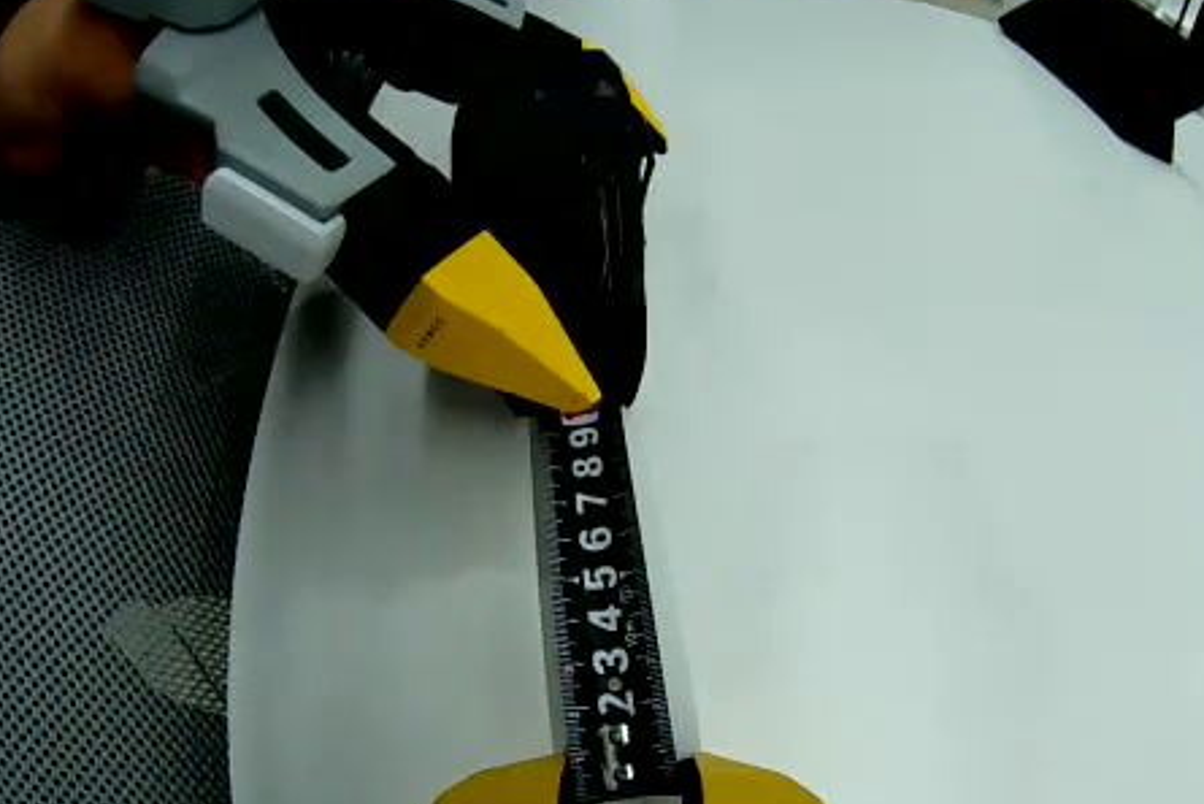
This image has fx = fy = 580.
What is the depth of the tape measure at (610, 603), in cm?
13.1
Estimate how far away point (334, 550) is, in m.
0.148
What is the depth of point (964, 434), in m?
0.153
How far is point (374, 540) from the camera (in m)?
0.149
